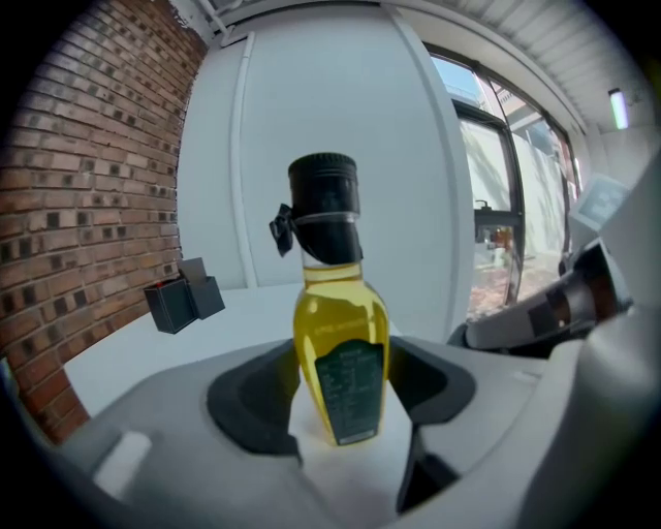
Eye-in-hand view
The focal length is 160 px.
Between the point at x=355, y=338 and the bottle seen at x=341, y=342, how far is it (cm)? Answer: Just about 0.9 centimeters.
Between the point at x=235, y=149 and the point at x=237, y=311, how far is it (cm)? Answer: Just about 61.7 centimeters.
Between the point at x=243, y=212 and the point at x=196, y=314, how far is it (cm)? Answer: Just about 39.9 centimeters.
